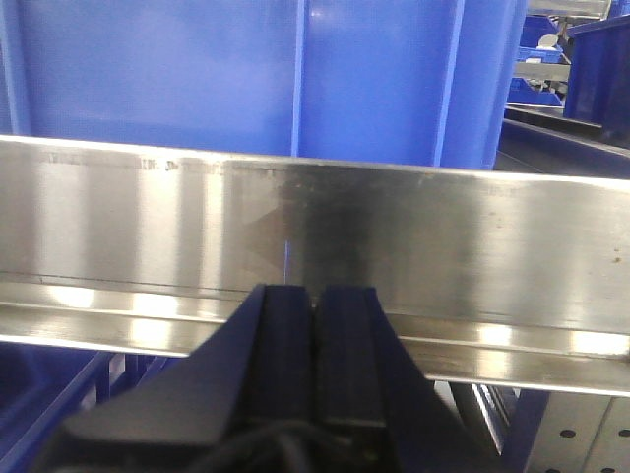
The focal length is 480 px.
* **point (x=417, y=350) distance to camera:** 8.5 inches
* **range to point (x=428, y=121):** 8.9 inches
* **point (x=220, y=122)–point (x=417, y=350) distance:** 5.4 inches
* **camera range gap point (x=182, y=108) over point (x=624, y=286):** 1.4 inches
